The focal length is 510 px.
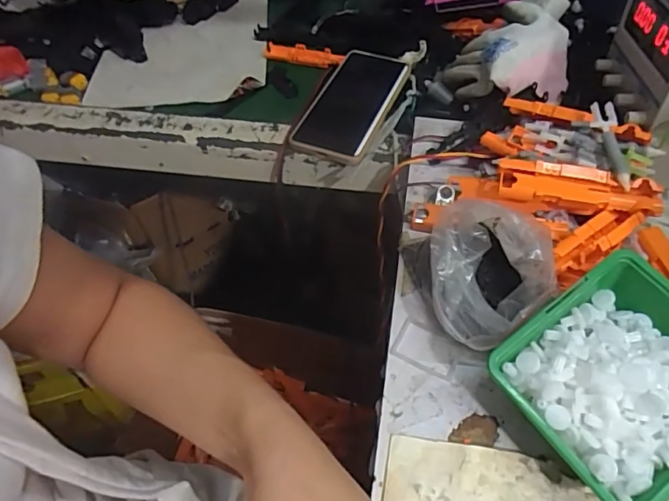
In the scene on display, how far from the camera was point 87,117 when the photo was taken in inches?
21.71

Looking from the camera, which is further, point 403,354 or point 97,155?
point 97,155

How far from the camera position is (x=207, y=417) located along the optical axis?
0.298 m

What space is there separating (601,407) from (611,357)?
0.031 metres

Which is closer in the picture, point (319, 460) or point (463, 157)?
point (319, 460)

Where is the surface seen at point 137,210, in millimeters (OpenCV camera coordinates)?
(-349, -72, 927)

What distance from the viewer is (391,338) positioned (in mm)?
361

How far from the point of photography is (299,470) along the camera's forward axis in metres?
0.241

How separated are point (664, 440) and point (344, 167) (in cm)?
33.9

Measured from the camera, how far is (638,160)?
14.71 inches

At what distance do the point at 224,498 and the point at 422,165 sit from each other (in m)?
0.323

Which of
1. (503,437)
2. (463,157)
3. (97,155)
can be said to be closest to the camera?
(503,437)

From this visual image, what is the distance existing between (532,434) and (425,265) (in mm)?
132

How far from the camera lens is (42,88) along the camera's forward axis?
58.7 cm

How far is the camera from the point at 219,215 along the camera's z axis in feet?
3.429

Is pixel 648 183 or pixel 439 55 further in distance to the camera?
pixel 439 55

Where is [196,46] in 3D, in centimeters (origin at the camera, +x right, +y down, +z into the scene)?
(-17.6, -26.1, 65.3)

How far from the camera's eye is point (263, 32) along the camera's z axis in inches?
25.85

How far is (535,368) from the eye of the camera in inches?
11.67

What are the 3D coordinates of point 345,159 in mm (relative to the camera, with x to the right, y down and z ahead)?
(11, -88, 489)

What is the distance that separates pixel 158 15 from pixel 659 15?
57.5 cm

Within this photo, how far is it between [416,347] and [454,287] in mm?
53

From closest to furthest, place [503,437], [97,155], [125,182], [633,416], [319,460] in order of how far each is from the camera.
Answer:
[319,460] < [633,416] < [503,437] < [97,155] < [125,182]
